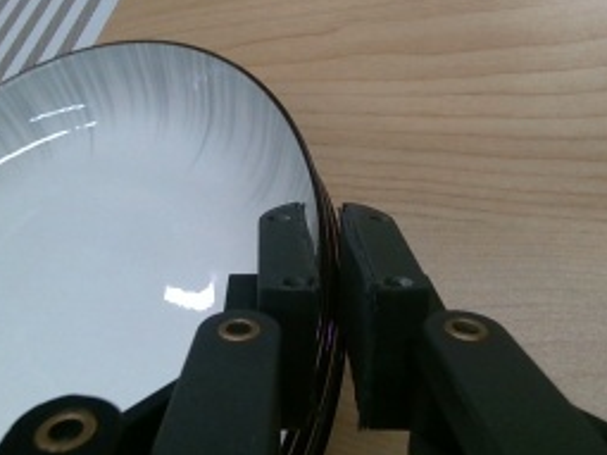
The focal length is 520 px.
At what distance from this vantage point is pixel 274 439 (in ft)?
0.178

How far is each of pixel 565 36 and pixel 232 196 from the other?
120 mm

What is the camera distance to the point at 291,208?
10.6 centimetres

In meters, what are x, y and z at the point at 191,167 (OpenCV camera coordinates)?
(-0.036, -0.019, 0.166)

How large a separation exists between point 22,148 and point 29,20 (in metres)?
0.165

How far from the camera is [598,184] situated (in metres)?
0.142

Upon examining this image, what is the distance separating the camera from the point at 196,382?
0.197ft

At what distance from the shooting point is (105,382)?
0.147 meters

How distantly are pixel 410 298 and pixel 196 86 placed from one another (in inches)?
4.46

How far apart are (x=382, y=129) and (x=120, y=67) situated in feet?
0.296

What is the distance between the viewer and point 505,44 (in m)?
0.176

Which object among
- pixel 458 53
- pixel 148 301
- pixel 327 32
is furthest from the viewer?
pixel 327 32

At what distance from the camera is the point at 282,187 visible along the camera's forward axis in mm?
139

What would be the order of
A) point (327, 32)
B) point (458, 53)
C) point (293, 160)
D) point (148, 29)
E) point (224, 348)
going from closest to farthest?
point (224, 348)
point (293, 160)
point (458, 53)
point (327, 32)
point (148, 29)

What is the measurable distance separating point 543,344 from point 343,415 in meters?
0.052

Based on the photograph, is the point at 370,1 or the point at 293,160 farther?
the point at 370,1

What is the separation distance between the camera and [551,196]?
5.71 inches

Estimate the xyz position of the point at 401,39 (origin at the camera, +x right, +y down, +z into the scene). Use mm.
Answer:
(36, -70, 193)

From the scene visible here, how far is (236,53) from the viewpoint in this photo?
8.70 inches

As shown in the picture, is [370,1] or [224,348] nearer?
[224,348]

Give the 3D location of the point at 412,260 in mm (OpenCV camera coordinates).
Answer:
(17, 5, 82)

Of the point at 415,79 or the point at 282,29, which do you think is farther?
the point at 282,29
